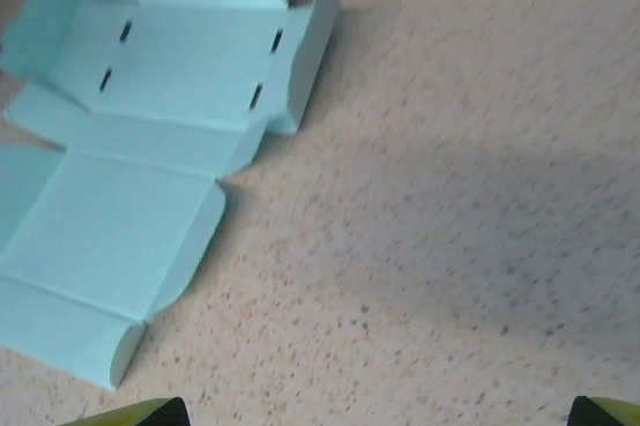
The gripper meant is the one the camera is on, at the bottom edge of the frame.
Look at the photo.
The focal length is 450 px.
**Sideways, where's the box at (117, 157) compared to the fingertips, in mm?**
The sideways correction needed to align the end effector with the box at (117, 157) is 189 millimeters to the left.

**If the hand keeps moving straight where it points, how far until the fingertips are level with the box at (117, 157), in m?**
The gripper's remaining advance to be level with the box at (117, 157) is 0.257 meters.

